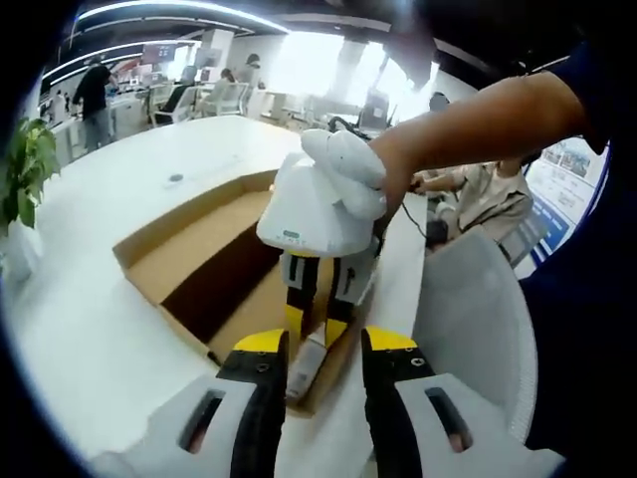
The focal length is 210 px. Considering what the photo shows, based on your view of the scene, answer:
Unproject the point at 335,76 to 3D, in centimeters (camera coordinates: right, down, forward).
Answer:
(22.1, -367.7, 377.8)

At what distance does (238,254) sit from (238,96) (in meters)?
3.23

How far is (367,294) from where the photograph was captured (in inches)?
13.10

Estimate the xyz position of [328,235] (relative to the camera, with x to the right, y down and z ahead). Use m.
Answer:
(0.001, -0.001, 0.112)

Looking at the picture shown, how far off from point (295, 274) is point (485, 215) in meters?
1.00

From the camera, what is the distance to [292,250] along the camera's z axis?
119 mm

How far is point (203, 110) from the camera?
7.578ft

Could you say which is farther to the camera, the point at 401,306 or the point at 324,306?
the point at 401,306

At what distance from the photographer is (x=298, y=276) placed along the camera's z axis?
0.20m

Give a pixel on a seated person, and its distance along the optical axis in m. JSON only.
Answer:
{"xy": [488, 199], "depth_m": 0.784}

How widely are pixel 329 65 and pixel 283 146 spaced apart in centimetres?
462.7

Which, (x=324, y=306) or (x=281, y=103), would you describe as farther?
(x=281, y=103)

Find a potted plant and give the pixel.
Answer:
[25, 169]

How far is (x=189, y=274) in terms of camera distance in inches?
6.49

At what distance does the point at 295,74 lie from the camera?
12.571 ft

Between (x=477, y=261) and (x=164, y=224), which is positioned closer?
(x=164, y=224)

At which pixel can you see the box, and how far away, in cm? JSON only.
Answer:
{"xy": [199, 249], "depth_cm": 21.1}

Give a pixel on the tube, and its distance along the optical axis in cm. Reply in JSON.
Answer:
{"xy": [307, 366], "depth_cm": 18.6}

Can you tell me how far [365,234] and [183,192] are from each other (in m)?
0.43

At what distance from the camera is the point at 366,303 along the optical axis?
318mm

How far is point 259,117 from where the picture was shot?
3.92m
